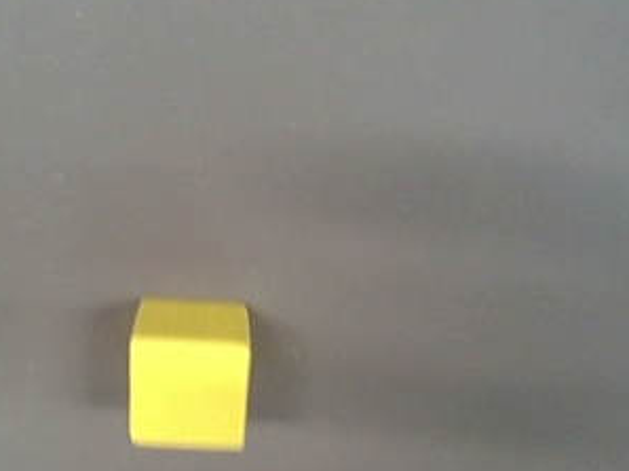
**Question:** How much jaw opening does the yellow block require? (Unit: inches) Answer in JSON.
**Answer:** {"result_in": 2.0}

